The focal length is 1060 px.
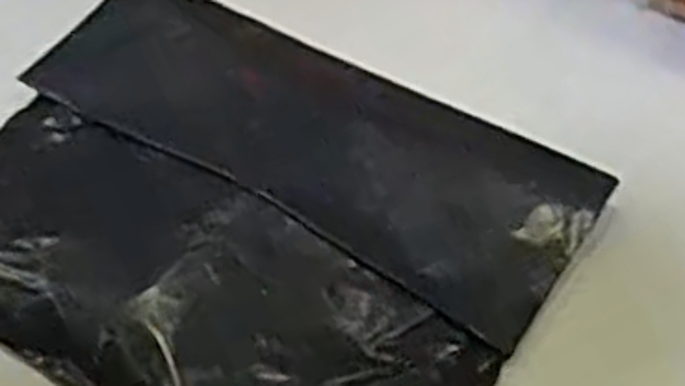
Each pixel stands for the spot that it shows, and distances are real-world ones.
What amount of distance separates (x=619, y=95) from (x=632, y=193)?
60 mm

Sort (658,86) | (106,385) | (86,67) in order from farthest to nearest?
(658,86)
(86,67)
(106,385)

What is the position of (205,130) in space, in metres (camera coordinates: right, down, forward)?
(-0.066, -0.030, 0.508)

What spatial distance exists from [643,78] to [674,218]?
8.6 centimetres

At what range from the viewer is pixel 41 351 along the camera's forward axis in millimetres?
452

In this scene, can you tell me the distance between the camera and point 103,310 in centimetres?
45.7

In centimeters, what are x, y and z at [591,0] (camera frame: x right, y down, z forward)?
(14.6, -11.2, 61.3)

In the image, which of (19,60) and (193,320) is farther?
(19,60)

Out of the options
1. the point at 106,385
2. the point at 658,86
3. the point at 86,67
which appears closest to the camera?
the point at 106,385

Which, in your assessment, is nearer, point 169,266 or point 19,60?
point 169,266

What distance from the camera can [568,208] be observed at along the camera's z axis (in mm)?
490

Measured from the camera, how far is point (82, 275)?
465 millimetres

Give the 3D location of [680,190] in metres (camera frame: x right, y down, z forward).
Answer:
(0.201, -0.002, 0.621)

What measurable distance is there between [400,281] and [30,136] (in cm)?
19.5

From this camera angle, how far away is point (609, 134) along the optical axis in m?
0.627

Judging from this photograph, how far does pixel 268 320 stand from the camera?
45.6 centimetres

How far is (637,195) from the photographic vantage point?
630mm

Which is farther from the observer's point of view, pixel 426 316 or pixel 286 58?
pixel 286 58

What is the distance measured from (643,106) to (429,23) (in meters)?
0.139

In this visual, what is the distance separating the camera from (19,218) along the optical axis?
0.485 m

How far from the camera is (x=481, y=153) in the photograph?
1.662ft

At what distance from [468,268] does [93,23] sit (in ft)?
0.785

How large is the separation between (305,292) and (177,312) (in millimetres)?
55
